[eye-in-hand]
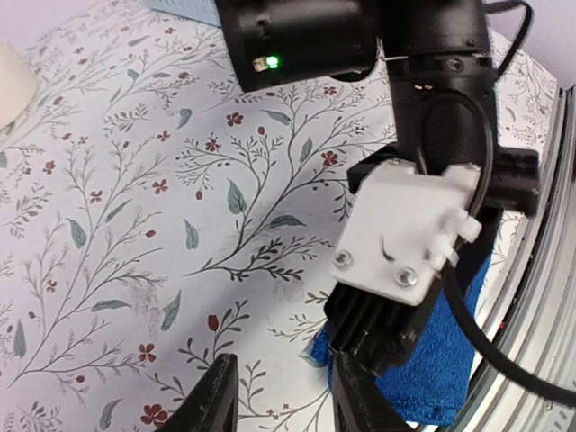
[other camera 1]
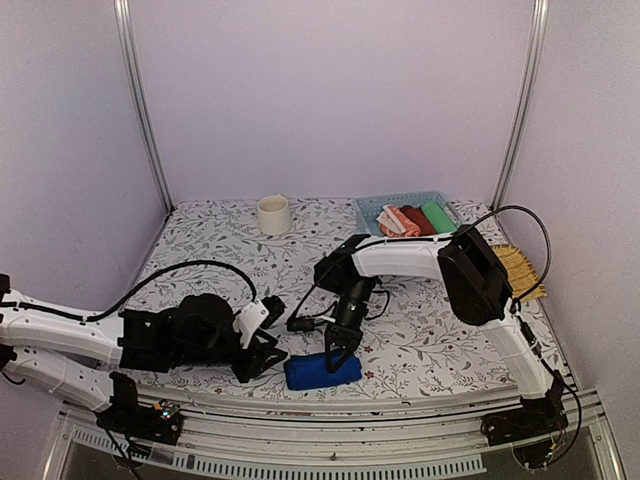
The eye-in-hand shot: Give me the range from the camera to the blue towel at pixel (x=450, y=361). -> About 149 mm
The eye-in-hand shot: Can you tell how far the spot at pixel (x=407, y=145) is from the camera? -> About 138 mm
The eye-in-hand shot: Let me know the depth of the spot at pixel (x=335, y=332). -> About 98 mm
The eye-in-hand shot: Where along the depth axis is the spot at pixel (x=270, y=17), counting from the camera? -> About 98 mm
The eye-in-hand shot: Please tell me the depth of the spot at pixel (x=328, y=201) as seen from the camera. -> About 244 mm
